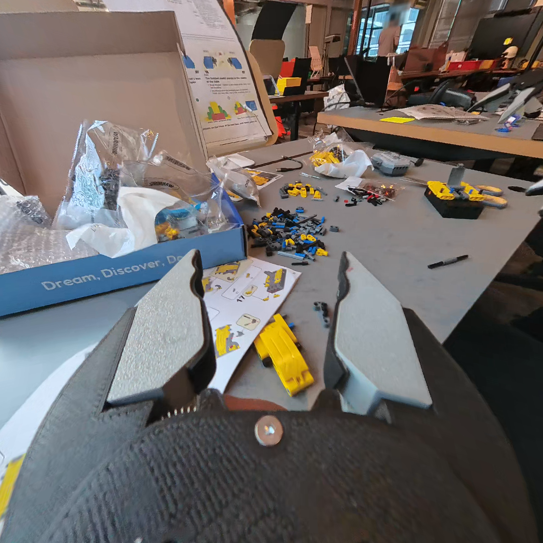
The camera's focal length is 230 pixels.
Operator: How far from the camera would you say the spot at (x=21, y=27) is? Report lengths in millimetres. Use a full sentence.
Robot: Seen from the camera, the spot at (x=21, y=27) lies at a depth of 343 millimetres.
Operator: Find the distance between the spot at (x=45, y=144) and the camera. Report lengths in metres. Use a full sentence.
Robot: The spot at (x=45, y=144) appears at a camera distance of 0.389 metres.
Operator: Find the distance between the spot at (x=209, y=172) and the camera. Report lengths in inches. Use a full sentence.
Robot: The z-distance from the camera to the spot at (x=209, y=172) is 18.2 inches.
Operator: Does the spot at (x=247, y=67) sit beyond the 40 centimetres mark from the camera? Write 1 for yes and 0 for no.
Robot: 1
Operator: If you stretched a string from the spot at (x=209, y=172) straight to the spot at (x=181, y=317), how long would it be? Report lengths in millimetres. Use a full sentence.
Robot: The Euclidean distance from the spot at (x=209, y=172) to the spot at (x=181, y=317) measures 446 millimetres.
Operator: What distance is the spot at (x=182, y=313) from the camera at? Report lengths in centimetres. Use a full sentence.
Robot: The spot at (x=182, y=313) appears at a camera distance of 8.5 centimetres.
